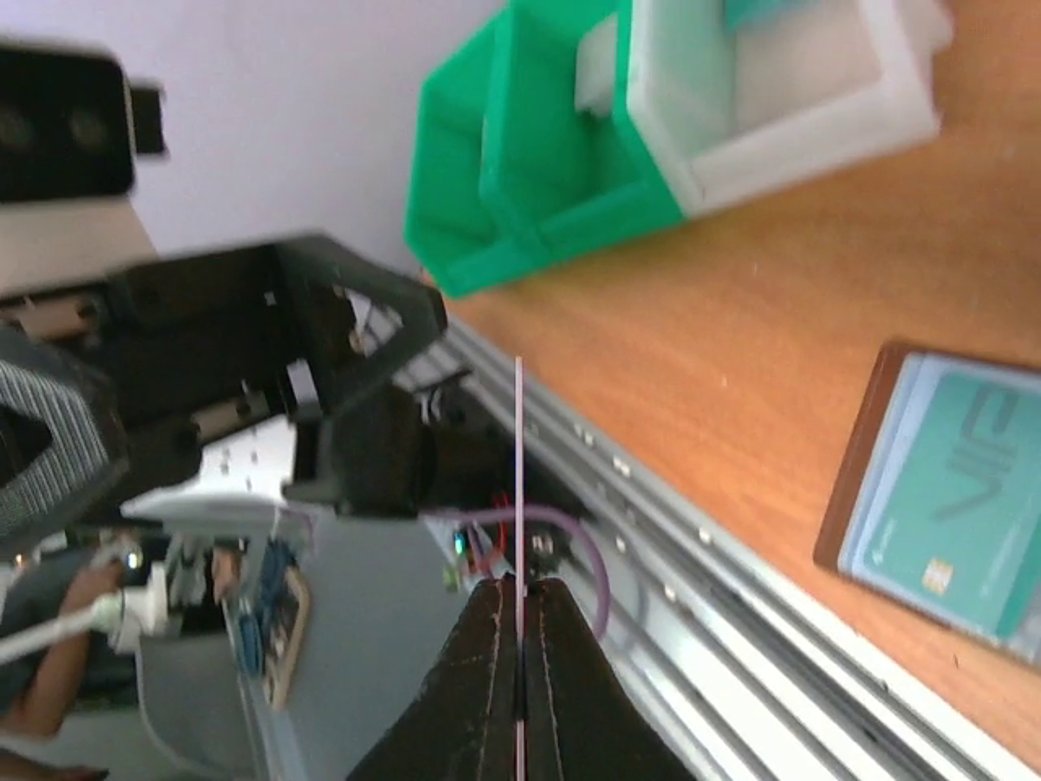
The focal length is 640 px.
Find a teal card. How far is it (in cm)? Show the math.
Pixel: (976, 527)
Endpoints: (933, 607), (1029, 388)
Span in the image = √((1029 − 933)² + (607 − 388)²) = 239 px
Actual span ≈ 8.7 cm
Distance = focal length × actual span ÷ span in the image = 640 × 8.7 ÷ 239 = 23.3 cm
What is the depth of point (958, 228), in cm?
26.1
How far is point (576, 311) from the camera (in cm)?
44.7
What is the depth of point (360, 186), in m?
0.65
